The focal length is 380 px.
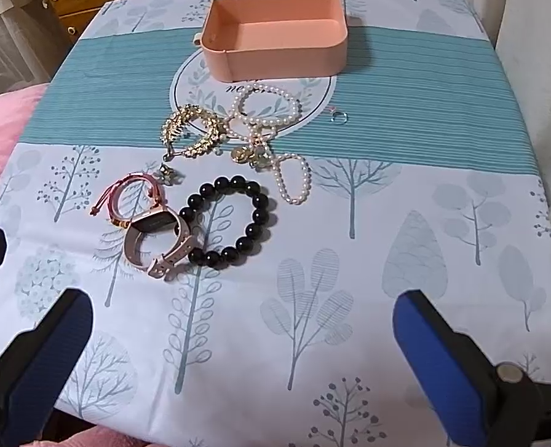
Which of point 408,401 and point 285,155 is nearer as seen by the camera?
point 408,401

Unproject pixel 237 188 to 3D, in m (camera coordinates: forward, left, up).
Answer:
(0.360, 0.036, 0.034)

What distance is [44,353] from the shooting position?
7.7cm

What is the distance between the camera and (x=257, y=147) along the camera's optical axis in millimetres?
383

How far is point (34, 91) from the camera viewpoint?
0.682 metres

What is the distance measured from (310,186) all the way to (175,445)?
0.865 ft

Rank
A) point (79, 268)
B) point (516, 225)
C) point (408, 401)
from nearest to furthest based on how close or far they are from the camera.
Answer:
point (408, 401), point (516, 225), point (79, 268)

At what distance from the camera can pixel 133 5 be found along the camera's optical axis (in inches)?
22.14

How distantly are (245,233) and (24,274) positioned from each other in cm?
25.1

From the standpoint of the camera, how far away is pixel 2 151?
2.037 ft

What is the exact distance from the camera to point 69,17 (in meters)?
1.098

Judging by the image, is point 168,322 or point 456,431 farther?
point 168,322

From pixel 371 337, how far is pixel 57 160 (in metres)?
0.408

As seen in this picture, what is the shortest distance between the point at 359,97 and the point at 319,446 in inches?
13.88

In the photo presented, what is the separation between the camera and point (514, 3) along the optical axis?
1.094ft

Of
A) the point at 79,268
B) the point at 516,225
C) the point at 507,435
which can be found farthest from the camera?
the point at 79,268

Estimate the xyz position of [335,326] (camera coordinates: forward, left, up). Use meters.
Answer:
(0.298, -0.050, -0.085)

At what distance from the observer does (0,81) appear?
1259mm

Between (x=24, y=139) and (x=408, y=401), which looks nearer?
(x=408, y=401)

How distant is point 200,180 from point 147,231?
0.074 metres

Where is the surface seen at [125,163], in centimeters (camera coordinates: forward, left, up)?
(39.4, 16.8, 6.6)

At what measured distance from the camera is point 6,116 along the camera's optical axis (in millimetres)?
655

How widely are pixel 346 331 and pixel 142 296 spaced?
182 millimetres
